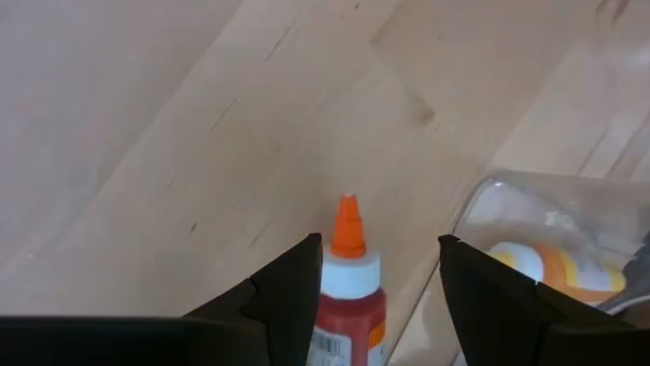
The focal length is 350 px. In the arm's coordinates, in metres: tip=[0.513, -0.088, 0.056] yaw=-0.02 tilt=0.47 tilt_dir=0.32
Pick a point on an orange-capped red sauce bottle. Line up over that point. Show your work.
Orange-capped red sauce bottle: pixel (347, 289)
Spot straight below the gripper: (316, 209)
Offset right in the image ≈ 0.000 m
Offset up in the image ≈ -0.025 m
Image right, in the arm's axes = (cos(yaw), sin(yaw)) = (cos(-0.02), sin(-0.02)) = (1.000, -0.020)
Image up, in the arm's axes = (-sin(yaw), cos(yaw)) = (0.020, 1.000)
Move = offset right × image right + offset up × image up = 0.000 × (1.000, -0.020) + (-0.025) × (0.020, 1.000) = (-0.001, -0.025) m
Goal = tip + move = (0.513, -0.088) + (-0.001, -0.025) = (0.512, -0.113) m
Distance to move = √((-0.001)² + (-0.025)²) = 0.025 m
Lined up before the move (within 0.02 m)? 0.025 ≥ 0.02, so no
